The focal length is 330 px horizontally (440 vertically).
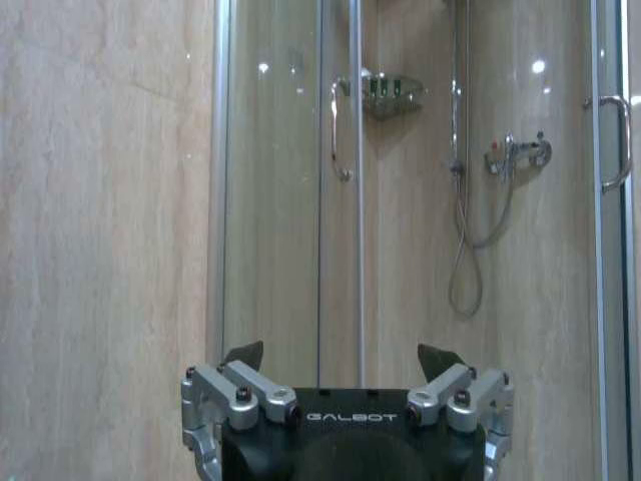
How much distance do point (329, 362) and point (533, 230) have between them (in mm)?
911

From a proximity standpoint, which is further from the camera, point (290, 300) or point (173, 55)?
point (173, 55)

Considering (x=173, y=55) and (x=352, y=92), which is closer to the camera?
(x=352, y=92)

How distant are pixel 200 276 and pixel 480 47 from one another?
3.989ft

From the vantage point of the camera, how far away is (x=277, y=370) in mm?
734

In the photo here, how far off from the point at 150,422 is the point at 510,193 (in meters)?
1.276

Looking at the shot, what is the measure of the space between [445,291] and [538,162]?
482 mm

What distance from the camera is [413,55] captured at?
4.806 feet

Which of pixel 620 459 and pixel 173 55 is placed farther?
pixel 173 55

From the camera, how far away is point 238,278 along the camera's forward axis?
0.891 meters

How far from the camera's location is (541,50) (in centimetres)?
115.7

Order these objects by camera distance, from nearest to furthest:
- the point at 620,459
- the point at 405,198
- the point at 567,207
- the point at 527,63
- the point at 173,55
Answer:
the point at 620,459
the point at 173,55
the point at 567,207
the point at 527,63
the point at 405,198

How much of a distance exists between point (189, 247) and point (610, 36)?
1047 millimetres

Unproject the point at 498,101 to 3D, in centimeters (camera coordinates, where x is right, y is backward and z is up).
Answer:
(66.3, -123.8, 40.8)

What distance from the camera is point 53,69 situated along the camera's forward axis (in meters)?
0.667

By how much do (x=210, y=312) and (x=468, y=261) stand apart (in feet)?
3.161

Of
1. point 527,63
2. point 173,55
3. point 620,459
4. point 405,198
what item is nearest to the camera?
point 620,459

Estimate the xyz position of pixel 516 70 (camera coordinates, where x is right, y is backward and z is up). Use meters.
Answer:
(0.713, -1.203, 0.484)

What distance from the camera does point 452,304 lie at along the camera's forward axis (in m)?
1.301

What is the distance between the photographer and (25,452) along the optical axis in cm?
62.6

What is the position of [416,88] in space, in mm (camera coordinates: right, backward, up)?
(406, -1447, 520)

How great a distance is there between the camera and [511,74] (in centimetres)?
121.2

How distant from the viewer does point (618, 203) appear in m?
0.695
